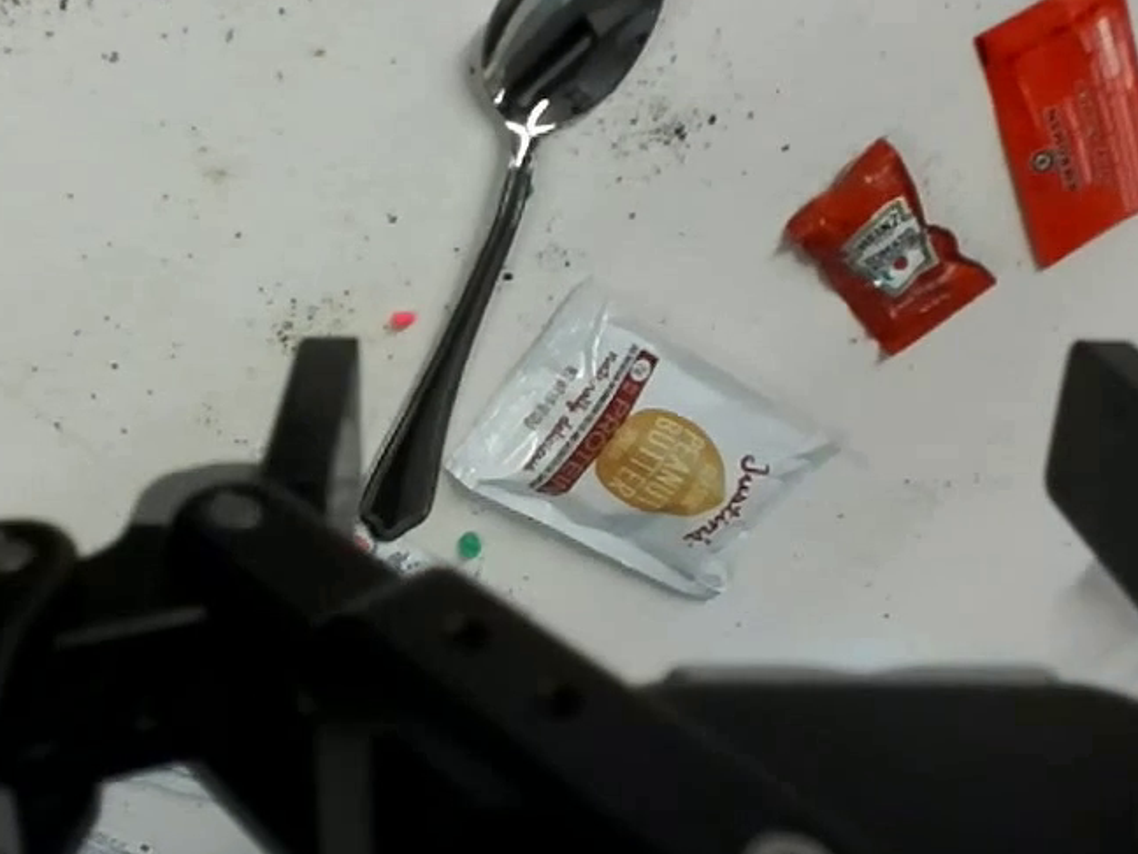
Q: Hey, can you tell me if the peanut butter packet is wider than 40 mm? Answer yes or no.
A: Yes.
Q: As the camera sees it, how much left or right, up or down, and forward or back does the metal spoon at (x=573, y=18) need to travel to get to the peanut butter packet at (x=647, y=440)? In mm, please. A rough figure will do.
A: 27 right; 111 down; 66 forward
